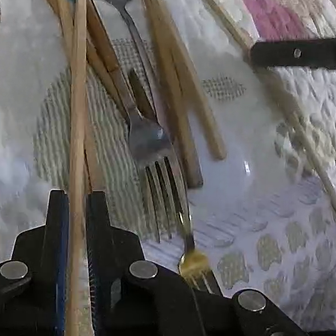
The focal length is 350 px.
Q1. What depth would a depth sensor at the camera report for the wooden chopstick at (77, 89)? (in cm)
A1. In camera coordinates, the wooden chopstick at (77, 89) has a depth of 17.5 cm.

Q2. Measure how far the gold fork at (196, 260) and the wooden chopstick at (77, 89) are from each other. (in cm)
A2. In the real scene, the gold fork at (196, 260) and the wooden chopstick at (77, 89) are separated by 10.9 cm, point to point.

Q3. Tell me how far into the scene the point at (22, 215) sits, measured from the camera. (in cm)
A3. The scene depth at the point at (22, 215) is 14.9 cm.

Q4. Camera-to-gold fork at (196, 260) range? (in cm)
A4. The gold fork at (196, 260) sits 17.9 cm from the camera.

